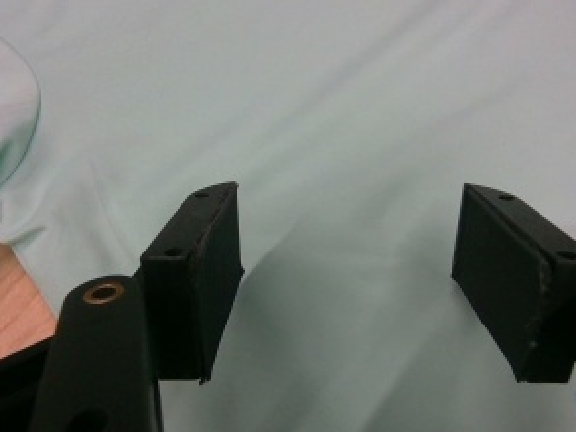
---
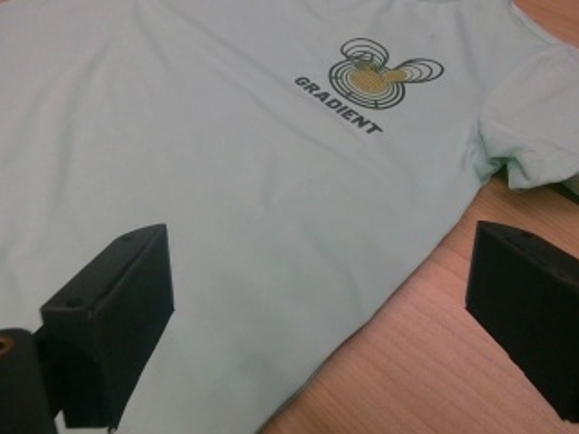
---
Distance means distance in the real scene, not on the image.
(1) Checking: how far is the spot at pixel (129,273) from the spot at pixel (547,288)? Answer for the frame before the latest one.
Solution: Roughly 9.9 centimeters in a straight line.
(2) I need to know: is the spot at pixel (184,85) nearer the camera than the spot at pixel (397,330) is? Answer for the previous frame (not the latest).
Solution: no
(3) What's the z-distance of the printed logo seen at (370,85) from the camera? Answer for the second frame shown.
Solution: The printed logo seen at (370,85) sits about 25.8 centimeters away.
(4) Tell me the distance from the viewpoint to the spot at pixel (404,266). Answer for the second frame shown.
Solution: That's 18.9 centimeters.
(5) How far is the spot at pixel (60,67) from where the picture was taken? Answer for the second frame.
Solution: It's roughly 25.8 centimeters from the lens.
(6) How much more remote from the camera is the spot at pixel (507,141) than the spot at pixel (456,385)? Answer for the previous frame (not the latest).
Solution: I'd say 3.3 centimeters.
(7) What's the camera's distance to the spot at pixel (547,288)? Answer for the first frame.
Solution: Its depth is about 6.7 centimeters.
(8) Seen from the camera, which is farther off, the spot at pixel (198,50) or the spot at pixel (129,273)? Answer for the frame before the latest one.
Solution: The spot at pixel (198,50) is the farther one.
